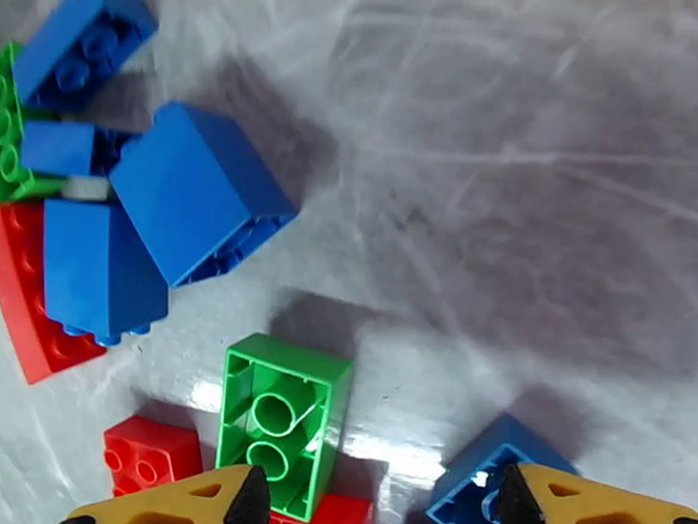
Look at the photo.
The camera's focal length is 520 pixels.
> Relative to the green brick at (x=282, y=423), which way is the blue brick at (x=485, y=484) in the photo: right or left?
Right
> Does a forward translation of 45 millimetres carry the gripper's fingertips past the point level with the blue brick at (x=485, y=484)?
Yes
